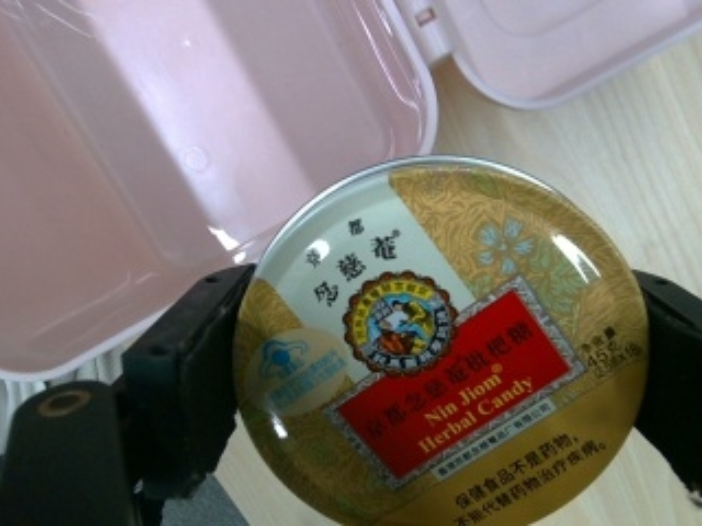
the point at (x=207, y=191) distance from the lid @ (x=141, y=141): 4.2 centimeters
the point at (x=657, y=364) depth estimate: 7.2 centimeters
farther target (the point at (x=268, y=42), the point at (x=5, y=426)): the point at (x=5, y=426)
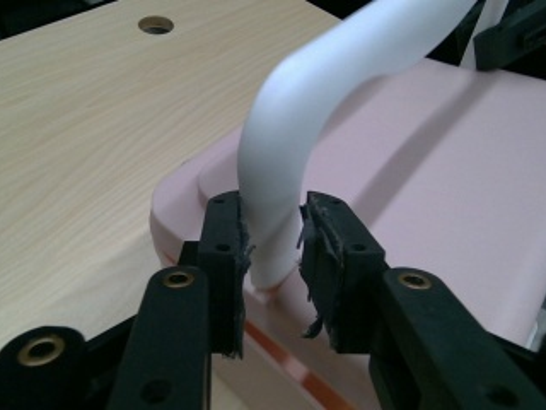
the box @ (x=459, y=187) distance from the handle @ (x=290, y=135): 11.6 centimeters
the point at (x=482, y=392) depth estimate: 5.1 centimeters
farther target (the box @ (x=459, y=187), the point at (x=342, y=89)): the box @ (x=459, y=187)
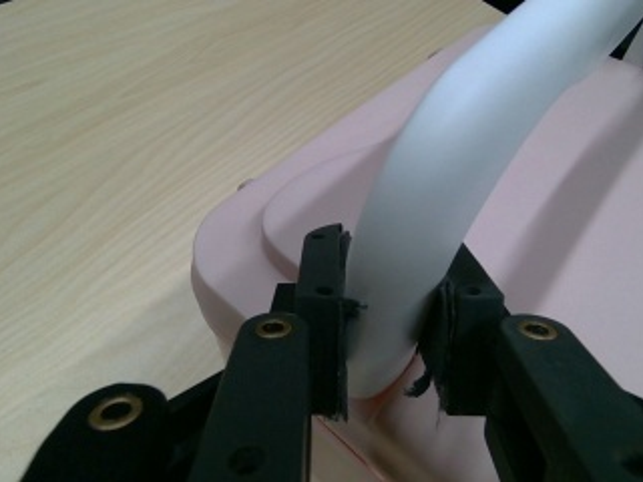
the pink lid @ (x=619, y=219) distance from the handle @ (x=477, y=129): 10.3 centimeters
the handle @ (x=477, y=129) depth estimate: 6.8 centimeters
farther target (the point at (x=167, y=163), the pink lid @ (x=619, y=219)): the point at (x=167, y=163)
